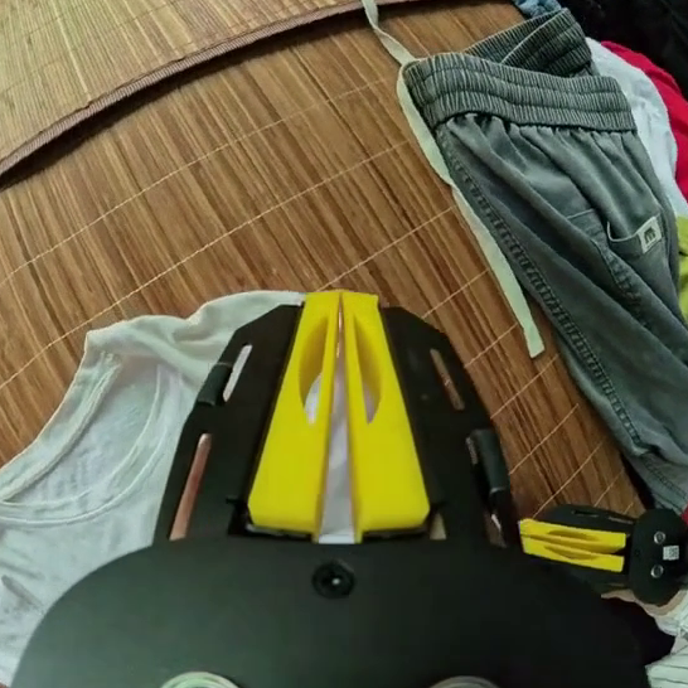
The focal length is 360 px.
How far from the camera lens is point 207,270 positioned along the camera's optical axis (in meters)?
0.321

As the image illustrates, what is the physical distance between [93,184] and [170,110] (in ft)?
0.372

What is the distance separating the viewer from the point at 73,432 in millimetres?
279

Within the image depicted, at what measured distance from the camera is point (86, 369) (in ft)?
0.916

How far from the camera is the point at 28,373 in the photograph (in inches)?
10.68

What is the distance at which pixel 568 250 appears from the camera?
0.337m

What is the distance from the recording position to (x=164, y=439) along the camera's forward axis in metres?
0.305

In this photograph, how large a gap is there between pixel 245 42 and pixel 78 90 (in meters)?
0.199

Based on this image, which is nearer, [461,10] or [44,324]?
[44,324]

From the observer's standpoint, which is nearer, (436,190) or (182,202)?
(182,202)

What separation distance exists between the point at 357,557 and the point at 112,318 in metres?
0.334

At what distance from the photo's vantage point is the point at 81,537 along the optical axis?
0.286m

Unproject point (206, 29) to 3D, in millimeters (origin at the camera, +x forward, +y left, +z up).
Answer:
(292, 160, 361)

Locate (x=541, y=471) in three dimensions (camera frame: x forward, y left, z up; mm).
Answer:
(438, -271, -181)

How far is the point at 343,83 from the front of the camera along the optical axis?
348mm

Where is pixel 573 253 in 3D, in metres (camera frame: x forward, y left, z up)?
(0.336, -0.252, 0.092)

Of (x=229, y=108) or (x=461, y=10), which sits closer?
(x=229, y=108)

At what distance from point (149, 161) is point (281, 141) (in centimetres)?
14.1

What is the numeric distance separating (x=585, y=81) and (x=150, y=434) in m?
0.654

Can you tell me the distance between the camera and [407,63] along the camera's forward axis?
340 millimetres

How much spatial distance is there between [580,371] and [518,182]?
0.877 ft
